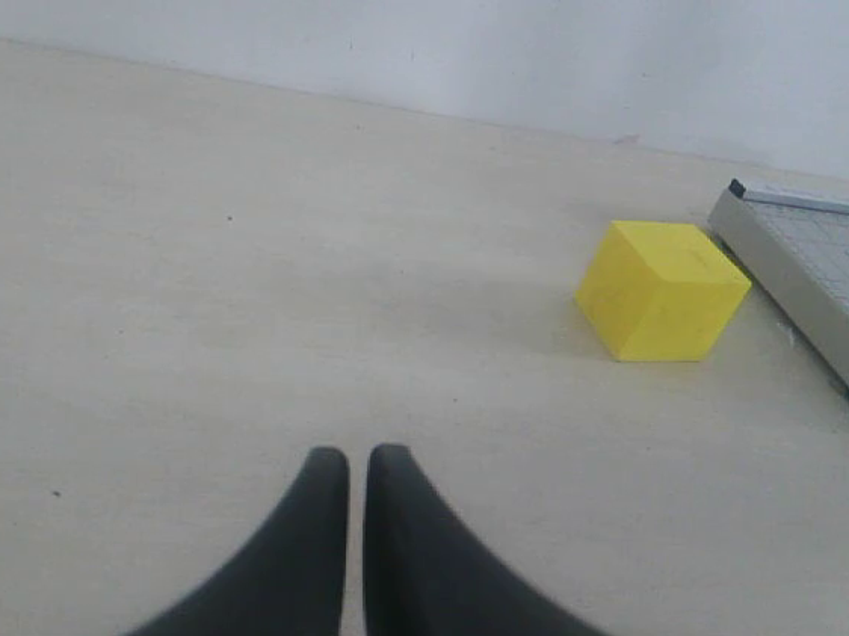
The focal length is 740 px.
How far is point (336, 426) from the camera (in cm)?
35.2
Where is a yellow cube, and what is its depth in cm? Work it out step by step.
Pixel: (660, 293)
Edge pixels: (597, 254), (719, 332)
Apparent size = sqrt((719 - 597)^2 + (332 - 254)^2) = 145 px
Real size: about 8.3 cm
Depth = focal length * real size / apparent size = 740 * 8.3 / 145 = 42.4 cm
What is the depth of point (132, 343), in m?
0.369
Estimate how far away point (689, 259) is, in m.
0.432
